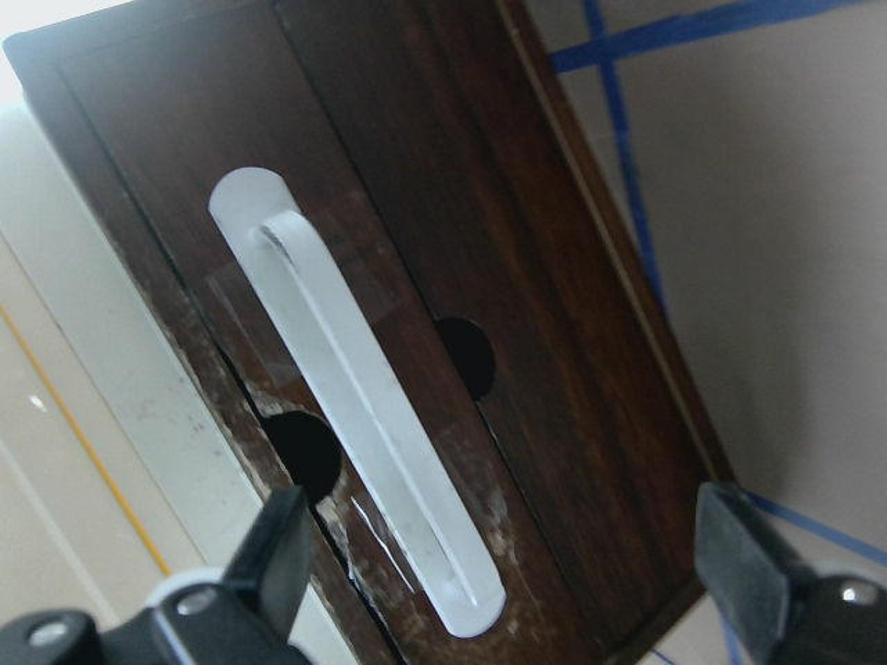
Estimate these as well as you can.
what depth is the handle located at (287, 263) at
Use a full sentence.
The z-distance from the camera to the handle located at (287, 263) is 21.4 centimeters.
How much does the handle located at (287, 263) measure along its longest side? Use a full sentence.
The span of the handle located at (287, 263) along its longest direction is 20.9 centimeters.
